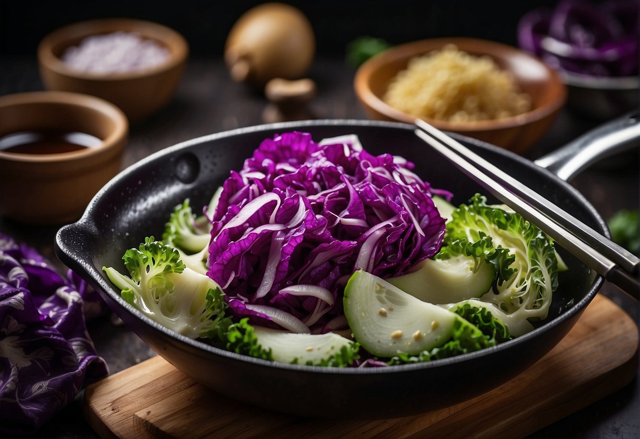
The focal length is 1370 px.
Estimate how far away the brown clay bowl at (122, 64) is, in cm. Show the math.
Edge pixels: (37, 57), (187, 57)
Actual span ~ 10.7 cm
Span in pixels = 187 - 37 = 150 px
Depth = focal length * actual span / span in pixels = 1370 * 10.7 / 150 = 97.7 cm
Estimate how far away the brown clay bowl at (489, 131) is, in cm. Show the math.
Edge pixels: (360, 66), (558, 112)
Actual span ~ 14.2 cm
Span in pixels = sqrt((558 - 360)**2 + (112 - 66)**2) = 203 px
Depth = focal length * actual span / span in pixels = 1370 * 14.2 / 203 = 95.8 cm
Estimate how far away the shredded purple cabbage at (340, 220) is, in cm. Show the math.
Edge pixels: (210, 230), (445, 230)
Actual span ~ 12.5 cm
Span in pixels = 445 - 210 = 235 px
Depth = focal length * actual span / span in pixels = 1370 * 12.5 / 235 = 72.9 cm
